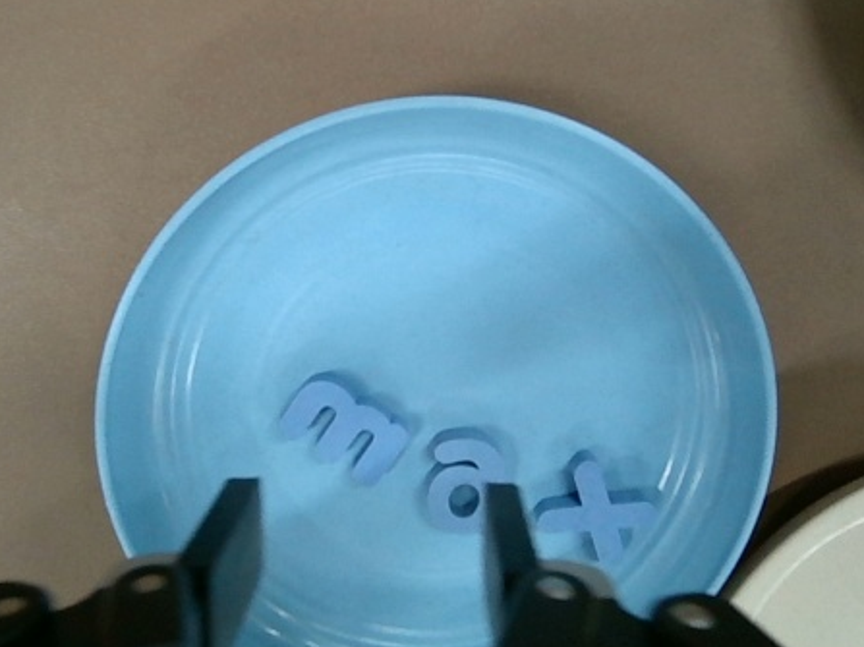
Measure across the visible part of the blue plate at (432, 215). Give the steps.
Real size ~ 19.2 cm
Edges: (121, 539), (731, 253)
Apparent size = sqrt((731 - 121)**2 + (539 - 253)**2) = 674 px
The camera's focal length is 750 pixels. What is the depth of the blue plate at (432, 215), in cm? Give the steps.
Depth = focal length * real size / apparent size = 750 * 19.2 / 674 = 21.4 cm
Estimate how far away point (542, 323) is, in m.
0.232
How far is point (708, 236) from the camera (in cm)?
20.3
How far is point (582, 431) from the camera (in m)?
0.239
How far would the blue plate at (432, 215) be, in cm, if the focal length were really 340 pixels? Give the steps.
Depth = focal length * real size / apparent size = 340 * 19.2 / 674 = 9.7 cm
